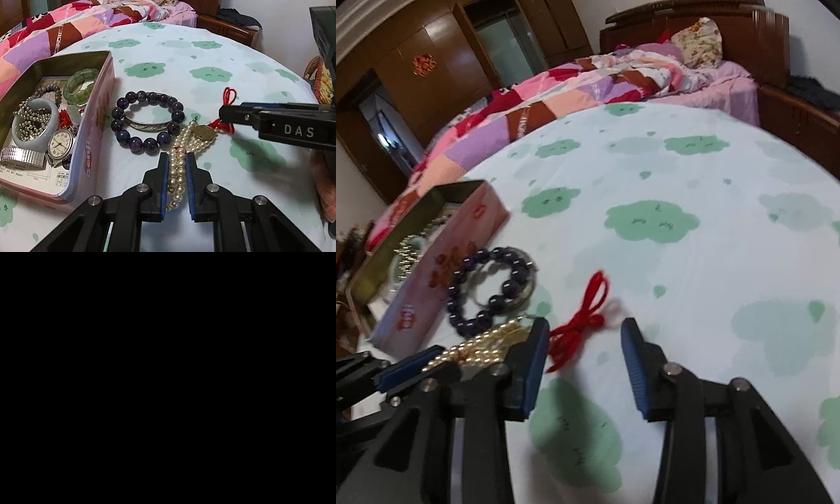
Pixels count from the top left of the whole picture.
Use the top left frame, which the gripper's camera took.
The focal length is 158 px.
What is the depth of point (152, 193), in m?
0.08
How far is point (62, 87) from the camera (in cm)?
19.6
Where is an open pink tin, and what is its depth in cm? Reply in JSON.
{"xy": [92, 145], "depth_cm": 12.1}
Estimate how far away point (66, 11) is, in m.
0.69
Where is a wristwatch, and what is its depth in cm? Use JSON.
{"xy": [59, 145], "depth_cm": 12.5}
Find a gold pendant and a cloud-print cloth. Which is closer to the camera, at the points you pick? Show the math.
Gold pendant: pixel (203, 132), depth ≈ 15.7 cm
Cloud-print cloth: pixel (200, 55), depth ≈ 28.9 cm
Comparison: 15.7 < 28.9
Closer: gold pendant
